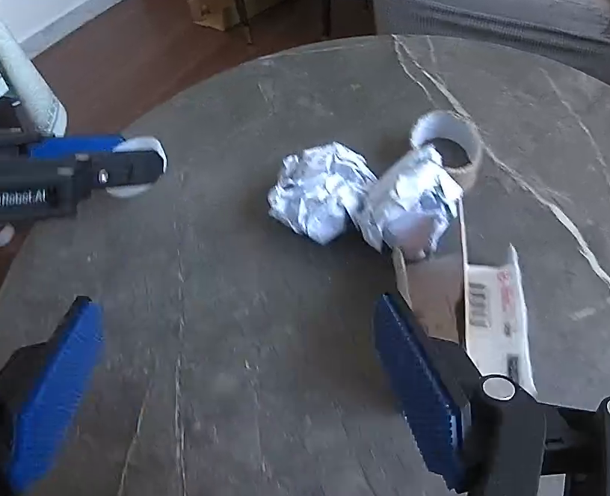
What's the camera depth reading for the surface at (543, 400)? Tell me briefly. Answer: Depth: 17.0 cm.
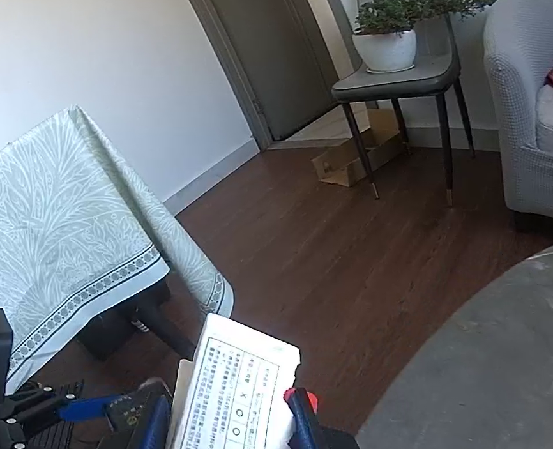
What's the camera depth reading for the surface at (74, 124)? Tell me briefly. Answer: Depth: 46.8 cm.
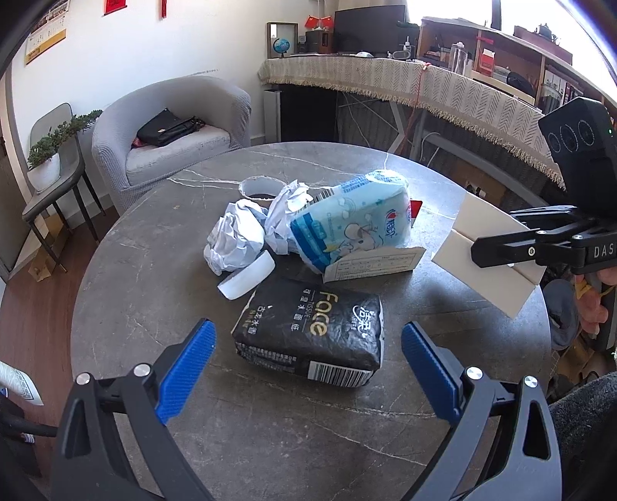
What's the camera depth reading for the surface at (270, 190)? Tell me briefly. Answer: Depth: 23.6 cm.
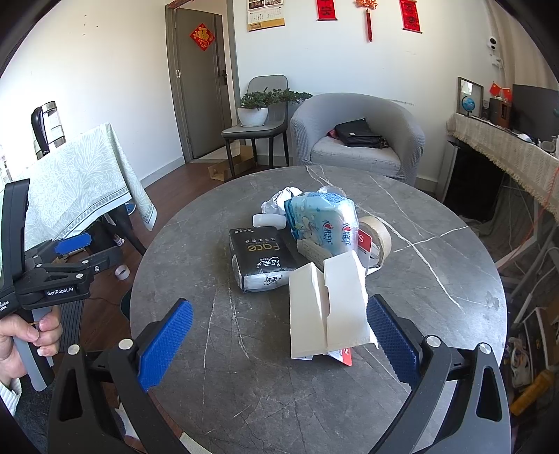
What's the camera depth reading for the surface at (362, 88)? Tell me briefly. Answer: Depth: 117.6 cm.
